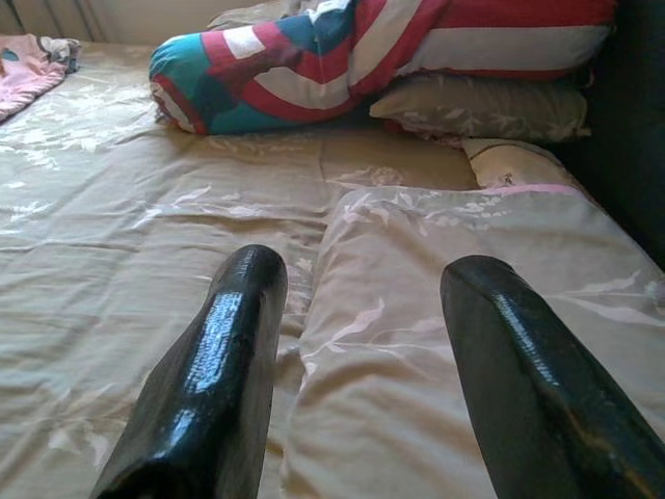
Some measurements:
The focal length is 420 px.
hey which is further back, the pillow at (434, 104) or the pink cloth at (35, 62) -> The pink cloth.
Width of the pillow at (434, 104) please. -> 10.3 cm.
